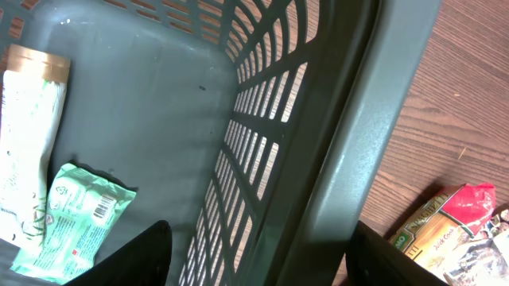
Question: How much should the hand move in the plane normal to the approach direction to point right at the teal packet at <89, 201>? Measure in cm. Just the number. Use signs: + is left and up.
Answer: (+18.5, -11.2)

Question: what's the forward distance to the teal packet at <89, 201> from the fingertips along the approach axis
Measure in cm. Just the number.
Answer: 15.8

